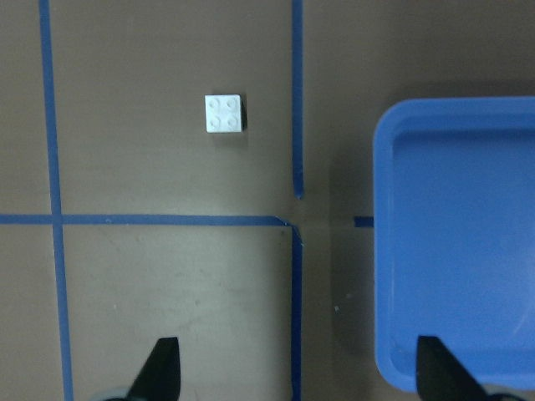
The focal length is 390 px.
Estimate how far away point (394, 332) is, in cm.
39.5
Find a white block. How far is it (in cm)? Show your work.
Pixel: (223, 108)
Edges: (223, 95), (224, 132)
Apparent size = √((224 − 223)² + (132 − 95)²) = 37 px
True size ≈ 3.3 cm
Depth = focal length × true size / apparent size = 390 × 3.3 / 37 = 34.8 cm
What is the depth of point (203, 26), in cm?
36.5
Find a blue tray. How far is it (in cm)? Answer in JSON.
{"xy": [454, 159], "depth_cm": 37.2}
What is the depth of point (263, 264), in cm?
39.1
